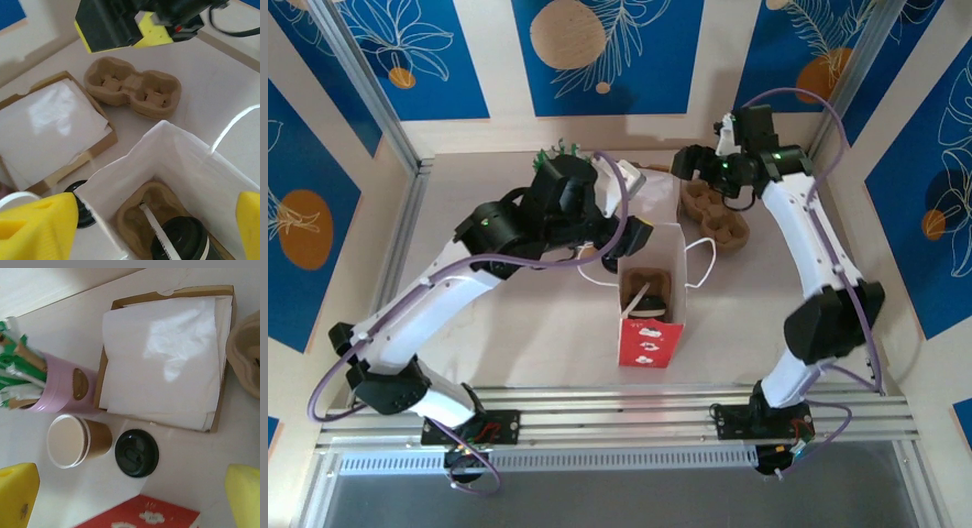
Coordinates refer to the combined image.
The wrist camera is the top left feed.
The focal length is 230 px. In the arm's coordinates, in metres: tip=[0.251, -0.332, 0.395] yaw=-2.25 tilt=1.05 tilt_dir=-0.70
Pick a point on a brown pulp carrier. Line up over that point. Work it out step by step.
Brown pulp carrier: at (140, 213)
Where the gripper would land: (148, 258)
Offset right in the picture: about -0.014 m
Offset up in the picture: about 0.067 m
Picture right, in the arm's axes = (cos(yaw), sin(yaw)) = (cos(-2.25), sin(-2.25)) = (-0.628, -0.778)
Picture up, in the arm's axes = (-sin(yaw), cos(yaw)) = (0.778, -0.628)
Move = offset right * picture right + offset up * picture up = -0.014 * (-0.628, -0.778) + 0.067 * (0.778, -0.628) = (0.061, -0.031) m
Goal = tip + move = (0.251, -0.332) + (0.061, -0.031) = (0.312, -0.363) m
Distance to move = sqrt(0.061^2 + (-0.031)^2) = 0.068 m
Lined up to begin with (within 0.02 m)? 0.068 >= 0.02, so no
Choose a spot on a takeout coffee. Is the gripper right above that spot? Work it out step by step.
Takeout coffee: at (179, 242)
Where the gripper would land: (148, 258)
Offset right in the picture: about 0.040 m
Offset up in the picture: about 0.012 m
Picture right, in the arm's axes = (cos(yaw), sin(yaw)) = (cos(-2.25), sin(-2.25)) = (-0.628, -0.778)
Picture up, in the arm's axes = (-sin(yaw), cos(yaw)) = (0.778, -0.628)
Move = offset right * picture right + offset up * picture up = 0.040 * (-0.628, -0.778) + 0.012 * (0.778, -0.628) = (-0.016, -0.039) m
Goal = tip + move = (0.251, -0.332) + (-0.016, -0.039) = (0.235, -0.371) m
Distance to move = sqrt((-0.016)^2 + (-0.039)^2) = 0.042 m
Lined up (within 0.02 m)? 0.042 >= 0.02, so no
